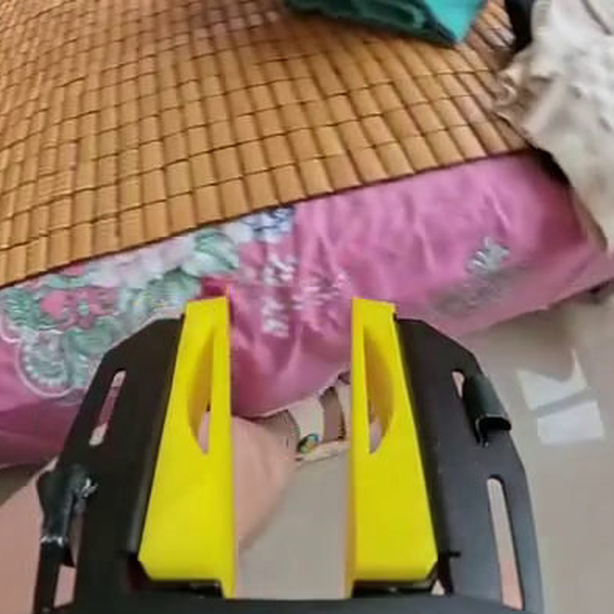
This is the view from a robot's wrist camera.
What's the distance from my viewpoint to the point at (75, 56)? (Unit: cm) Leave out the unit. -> 48.0
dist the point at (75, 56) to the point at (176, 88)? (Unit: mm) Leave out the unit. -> 207
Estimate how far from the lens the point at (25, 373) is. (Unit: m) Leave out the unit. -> 0.320
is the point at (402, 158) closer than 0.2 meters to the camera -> No
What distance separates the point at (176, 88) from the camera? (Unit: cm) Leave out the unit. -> 42.2
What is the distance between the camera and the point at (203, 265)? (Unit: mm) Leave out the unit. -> 333
